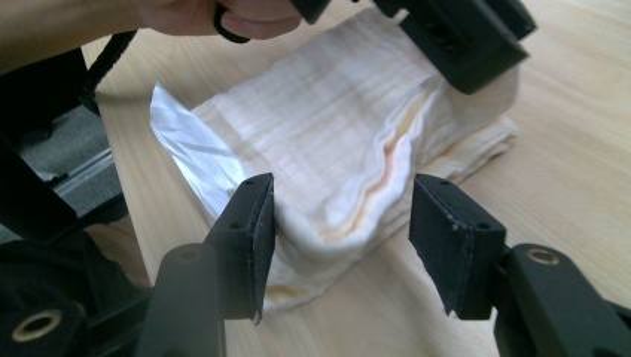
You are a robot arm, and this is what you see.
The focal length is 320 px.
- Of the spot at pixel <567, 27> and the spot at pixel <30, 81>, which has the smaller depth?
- The spot at pixel <567, 27> is the nearer one.
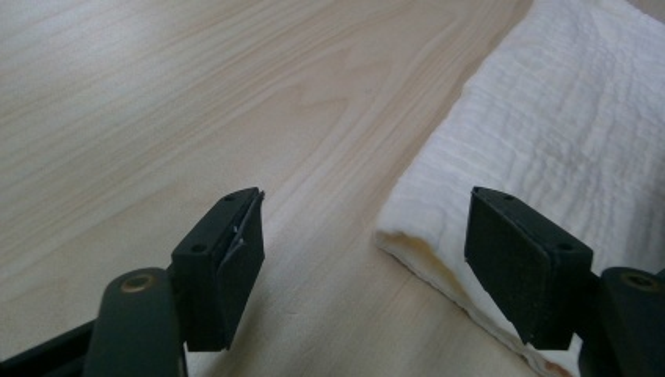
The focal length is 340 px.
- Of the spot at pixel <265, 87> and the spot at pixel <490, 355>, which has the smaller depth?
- The spot at pixel <490, 355> is the nearer one.
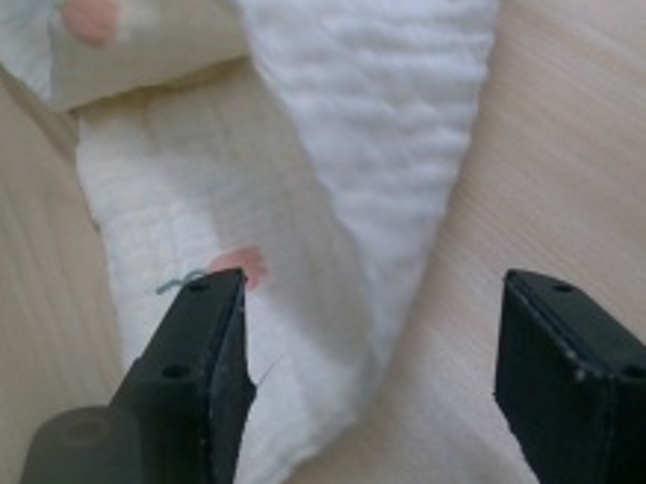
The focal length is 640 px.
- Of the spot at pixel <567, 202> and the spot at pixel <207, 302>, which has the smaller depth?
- The spot at pixel <207, 302> is the nearer one.
